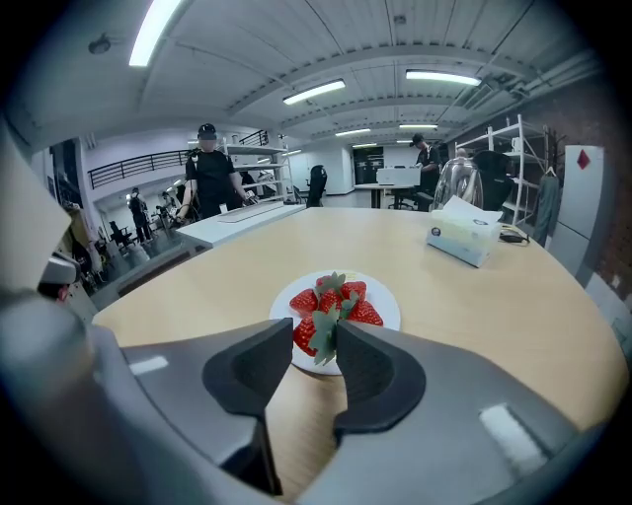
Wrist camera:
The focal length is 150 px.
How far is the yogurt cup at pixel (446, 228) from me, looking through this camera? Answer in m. I can't tell, because I don't see any yogurt cup.
how far away is the plate at pixel (387, 302) from the camera in this shot
Answer in m. From the viewpoint of this photo, the plate at pixel (387, 302) is 0.16m away.
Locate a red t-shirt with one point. I can't answer that: there isn't a red t-shirt in the photo.
Give me the range from the camera to the point at (269, 121). Answer in m. The distance from the camera to the point at (269, 121) comes out to 3.33m.
Which is nearest the camera out of the point at (384, 287) and the point at (403, 149)? Between the point at (384, 287) and the point at (403, 149), the one more in the foreground is the point at (384, 287).
